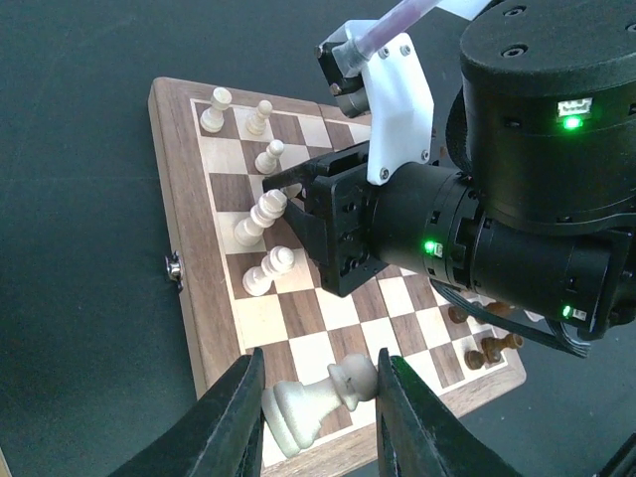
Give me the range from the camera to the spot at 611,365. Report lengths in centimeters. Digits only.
48.7
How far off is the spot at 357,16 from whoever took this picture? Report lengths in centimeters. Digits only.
52.2
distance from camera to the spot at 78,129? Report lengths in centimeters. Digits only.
25.9
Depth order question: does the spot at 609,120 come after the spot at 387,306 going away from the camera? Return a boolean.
false
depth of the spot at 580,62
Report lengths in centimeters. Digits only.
9.0
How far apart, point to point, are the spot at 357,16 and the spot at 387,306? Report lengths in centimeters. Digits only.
41.7
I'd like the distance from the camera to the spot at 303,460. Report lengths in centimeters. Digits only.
22.1
